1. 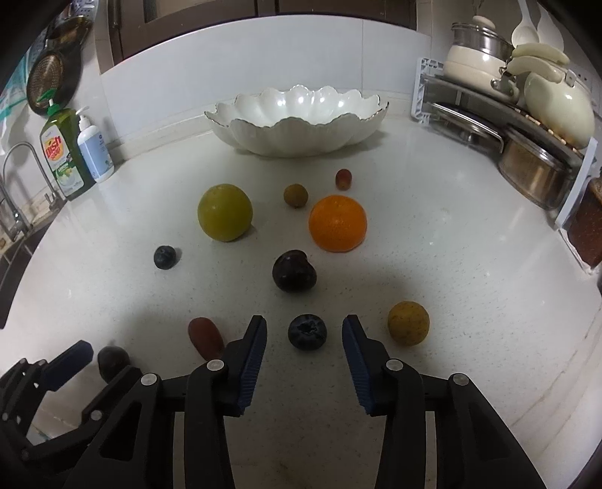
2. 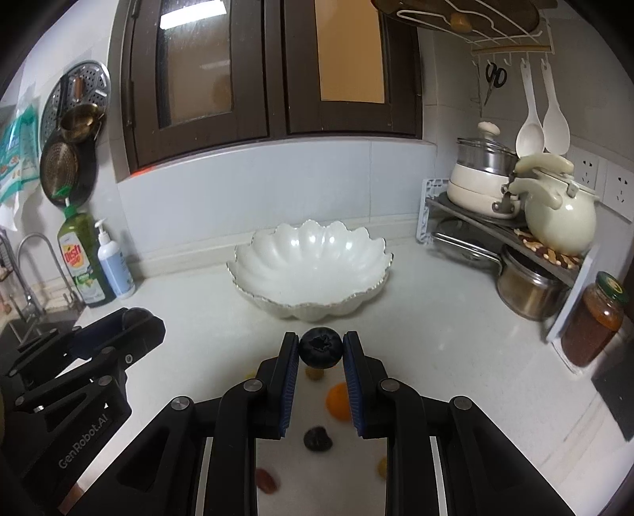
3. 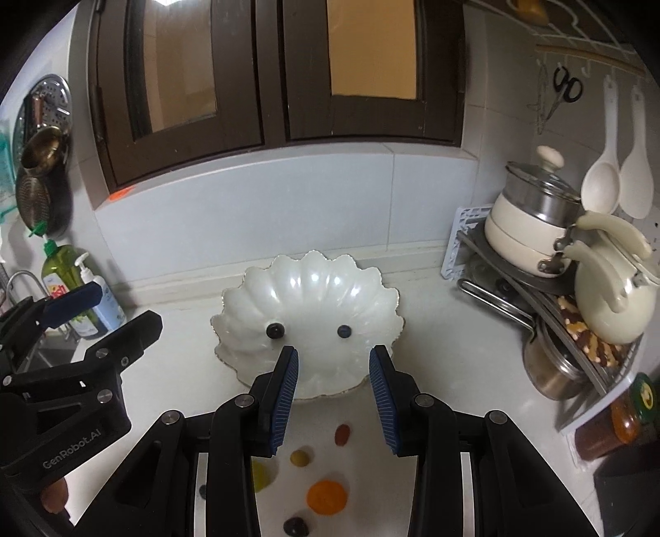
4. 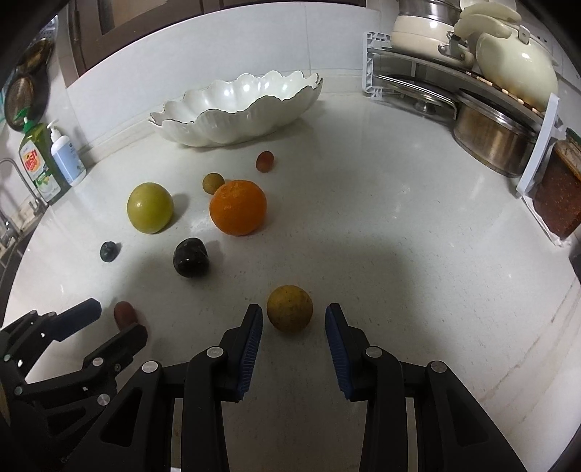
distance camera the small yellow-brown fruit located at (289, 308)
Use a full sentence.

From where the picture was taken, the small yellow-brown fruit located at (289, 308) is about 11.6 cm away.

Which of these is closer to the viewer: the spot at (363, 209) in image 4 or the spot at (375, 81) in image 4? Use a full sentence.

Of the spot at (363, 209) in image 4 and the spot at (375, 81) in image 4, the one in front from the camera's view is the spot at (363, 209) in image 4.

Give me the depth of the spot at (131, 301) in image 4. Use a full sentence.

Measured from the camera, the spot at (131, 301) in image 4 is 14.7 cm away.

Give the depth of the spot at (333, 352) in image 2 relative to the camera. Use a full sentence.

The z-distance from the camera to the spot at (333, 352) in image 2 is 11.1 cm.

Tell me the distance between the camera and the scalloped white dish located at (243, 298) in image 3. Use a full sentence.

The distance between the camera and the scalloped white dish located at (243, 298) in image 3 comes out to 42.2 cm.

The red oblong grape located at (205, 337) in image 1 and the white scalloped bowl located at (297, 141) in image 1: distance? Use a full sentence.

The direct distance between the red oblong grape located at (205, 337) in image 1 and the white scalloped bowl located at (297, 141) in image 1 works out to 22.3 cm.

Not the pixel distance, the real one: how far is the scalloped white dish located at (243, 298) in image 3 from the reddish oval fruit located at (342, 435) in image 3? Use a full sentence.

The 3D distance between the scalloped white dish located at (243, 298) in image 3 and the reddish oval fruit located at (342, 435) in image 3 comes to 27.5 cm.

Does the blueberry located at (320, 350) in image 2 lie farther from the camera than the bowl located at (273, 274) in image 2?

No

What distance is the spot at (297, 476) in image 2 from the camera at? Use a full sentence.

The spot at (297, 476) in image 2 is at a depth of 18.3 cm.

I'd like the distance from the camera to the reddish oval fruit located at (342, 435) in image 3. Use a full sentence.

The camera sees the reddish oval fruit located at (342, 435) in image 3 at a depth of 27.9 cm.

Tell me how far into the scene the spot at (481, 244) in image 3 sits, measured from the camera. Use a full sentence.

The spot at (481, 244) in image 3 sits 37.7 cm from the camera.

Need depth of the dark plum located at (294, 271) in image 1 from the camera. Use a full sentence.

The distance between the camera and the dark plum located at (294, 271) in image 1 comes out to 14.7 cm.

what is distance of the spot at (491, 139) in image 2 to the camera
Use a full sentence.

Relative to the camera, the spot at (491, 139) in image 2 sits at a depth of 35.1 cm.

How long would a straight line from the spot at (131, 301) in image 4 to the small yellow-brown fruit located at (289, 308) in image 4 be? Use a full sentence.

The Euclidean distance from the spot at (131, 301) in image 4 to the small yellow-brown fruit located at (289, 308) in image 4 measures 13.6 cm.

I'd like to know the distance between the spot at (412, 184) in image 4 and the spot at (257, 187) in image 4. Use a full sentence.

A string stretched from the spot at (412, 184) in image 4 to the spot at (257, 187) in image 4 would measure 16.0 cm.

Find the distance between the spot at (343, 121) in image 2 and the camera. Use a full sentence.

The camera sees the spot at (343, 121) in image 2 at a depth of 50.5 cm.

